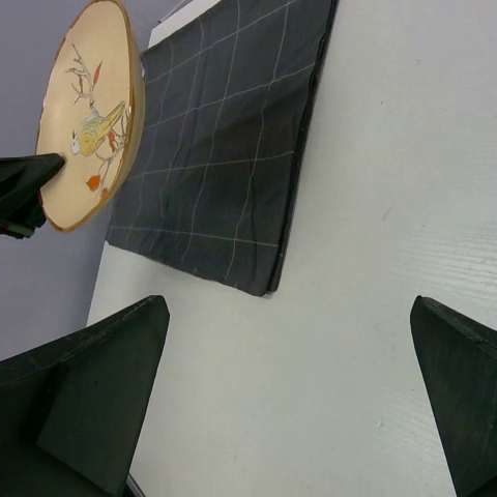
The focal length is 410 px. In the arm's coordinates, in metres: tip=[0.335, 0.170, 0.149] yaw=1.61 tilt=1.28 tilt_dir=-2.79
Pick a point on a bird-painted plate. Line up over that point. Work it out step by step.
Bird-painted plate: at (93, 113)
Spot straight below the gripper: (464, 329)
Gap right in the picture ≈ -0.237 m
Gap up in the picture ≈ 0.196 m
Picture right, in the arm's axes = (cos(yaw), sin(yaw)) = (cos(1.61), sin(1.61)) = (-0.039, 0.999)
Picture up, in the arm's axes = (-sin(yaw), cos(yaw)) = (-0.999, -0.039)
Move = gap right · picture right + gap up · picture up = -0.237 · (-0.039, 0.999) + 0.196 · (-0.999, -0.039) = (-0.187, -0.244) m
Target = tip + move = (0.335, 0.170) + (-0.187, -0.244) = (0.148, -0.074) m
Distance to move = √((-0.187)² + (-0.244)²) = 0.307 m
Lined up already (within 0.02 m)? 0.307 ≥ 0.02, so no
